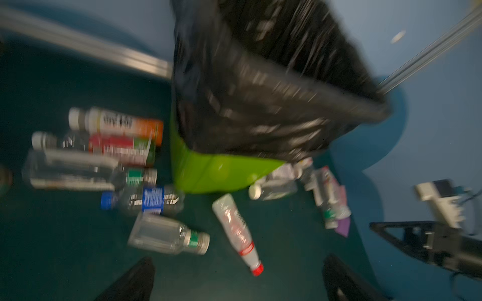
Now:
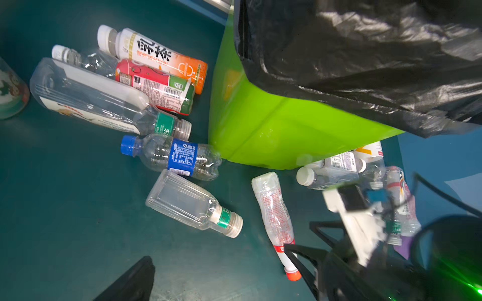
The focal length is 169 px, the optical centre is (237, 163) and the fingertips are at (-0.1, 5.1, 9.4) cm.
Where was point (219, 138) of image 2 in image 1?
[180, 177]
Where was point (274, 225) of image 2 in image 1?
[234, 235]
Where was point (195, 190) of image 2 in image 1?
[166, 223]
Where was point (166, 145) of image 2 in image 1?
[138, 193]
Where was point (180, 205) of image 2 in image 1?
[156, 238]
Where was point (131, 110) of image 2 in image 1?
[105, 172]
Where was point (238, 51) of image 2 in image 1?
[179, 132]
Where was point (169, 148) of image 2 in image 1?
[141, 195]
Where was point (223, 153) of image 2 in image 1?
[185, 189]
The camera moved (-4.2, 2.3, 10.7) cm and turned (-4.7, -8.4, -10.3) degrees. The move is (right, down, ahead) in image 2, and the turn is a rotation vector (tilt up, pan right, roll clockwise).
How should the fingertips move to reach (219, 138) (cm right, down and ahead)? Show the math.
In image 1: (180, 177)
Lens distortion: small, but non-square pixels can throw off triangulation
Estimated depth ≈ 29.4 cm
Right of the camera ≈ -3.2 cm
Down from the camera ≈ -4.1 cm
Offset = (right, down, depth) - fingertips = (-3.2, -4.1, 29.4) - (-0.1, 5.1, 9.4) = (-3.1, -9.2, 20.0) cm
Between the fingers? no
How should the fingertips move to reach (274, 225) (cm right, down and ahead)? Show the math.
In image 1: (234, 235)
Lens distortion: small
With the camera's turn undone = (234, 235) rotated by (4.7, 8.4, 10.3) degrees = (247, 220)
Disparity in x = 247 - 274 = -27 px
Pixels from centre = 247 - 237 = 10 px
Depth = (focal length * move right - pixels from centre * move ahead) / disparity = (169 * (-4.2) - 10 * 10.7) / (-27) = (-709.8 - 107) / (-27) = -816.8 / (-27) = 30.3 cm
Right of the camera ≈ 6.6 cm
Down from the camera ≈ 10.4 cm
Offset = (right, down, depth) - fingertips = (6.6, 10.4, 30.3) - (-0.1, 5.1, 9.4) = (6.7, 5.3, 20.9) cm
Between the fingers? no
